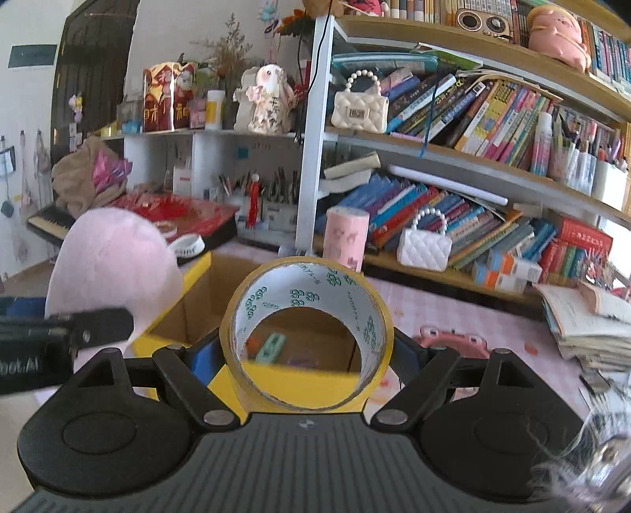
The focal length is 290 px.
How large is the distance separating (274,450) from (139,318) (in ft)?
0.42

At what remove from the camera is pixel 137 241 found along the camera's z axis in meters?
0.14

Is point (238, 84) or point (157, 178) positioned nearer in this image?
point (238, 84)

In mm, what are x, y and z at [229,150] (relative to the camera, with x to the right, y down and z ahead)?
(-273, -407, 1000)

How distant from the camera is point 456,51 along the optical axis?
1.729ft

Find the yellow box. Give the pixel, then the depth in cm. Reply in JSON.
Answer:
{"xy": [196, 280], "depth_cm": 40.3}

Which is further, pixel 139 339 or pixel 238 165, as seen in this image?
pixel 238 165

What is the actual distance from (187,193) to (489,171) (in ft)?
3.05

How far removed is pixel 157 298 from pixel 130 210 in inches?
31.66

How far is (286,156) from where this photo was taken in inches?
38.67

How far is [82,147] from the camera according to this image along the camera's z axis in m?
0.93

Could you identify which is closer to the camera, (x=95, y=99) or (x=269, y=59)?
(x=269, y=59)

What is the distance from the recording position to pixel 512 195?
2.179 feet

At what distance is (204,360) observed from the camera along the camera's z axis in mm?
102

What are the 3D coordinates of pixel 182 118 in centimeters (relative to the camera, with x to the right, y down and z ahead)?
(-40.5, -47.5, 84.1)

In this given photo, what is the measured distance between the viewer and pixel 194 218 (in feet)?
2.48

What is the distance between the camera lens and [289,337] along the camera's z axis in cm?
45.9

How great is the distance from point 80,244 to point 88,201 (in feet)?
3.18
